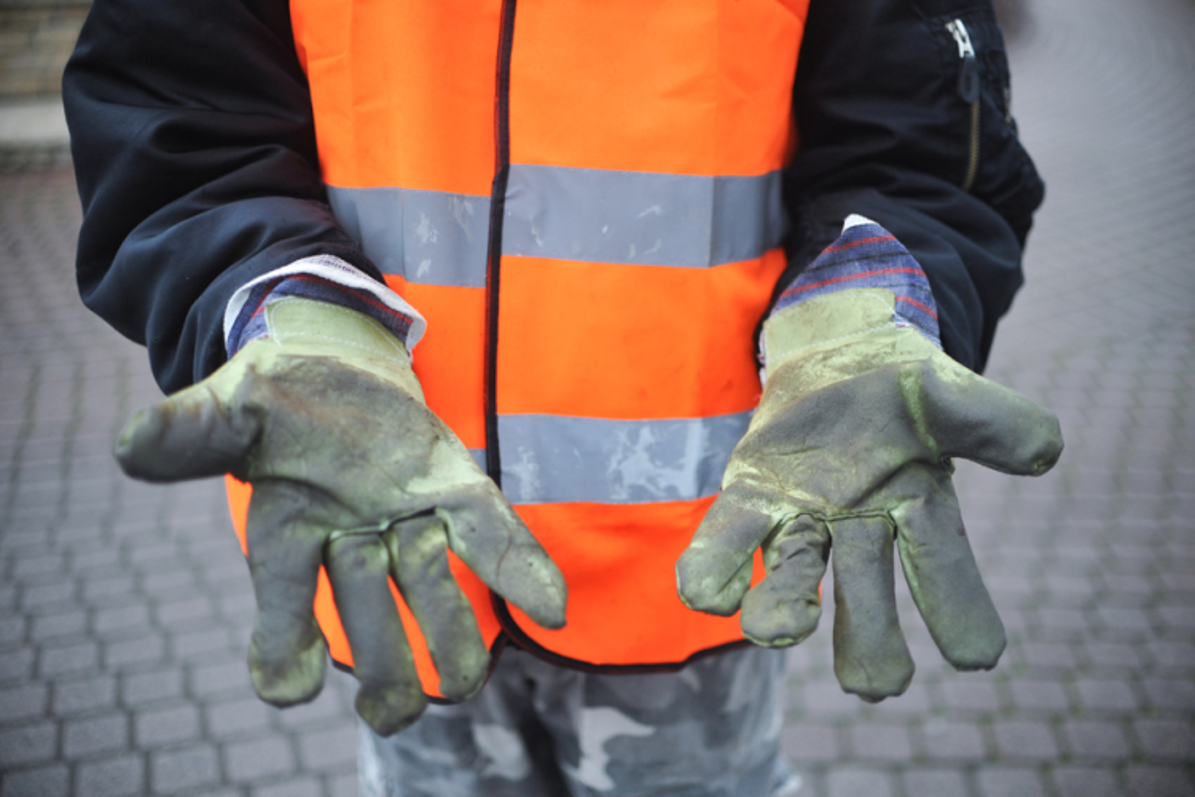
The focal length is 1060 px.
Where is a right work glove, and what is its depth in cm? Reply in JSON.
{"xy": [349, 509], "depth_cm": 49.6}
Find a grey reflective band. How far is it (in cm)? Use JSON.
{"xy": [568, 222], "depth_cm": 58.5}
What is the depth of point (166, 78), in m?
0.598
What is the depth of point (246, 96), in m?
0.606
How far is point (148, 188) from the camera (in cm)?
59.6
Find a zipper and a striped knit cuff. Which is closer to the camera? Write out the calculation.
Zipper: pixel (969, 96), depth ≈ 62.6 cm
Striped knit cuff: pixel (319, 289), depth ≈ 54.2 cm
Compare the depths: 54.2 < 62.6
Closer: striped knit cuff
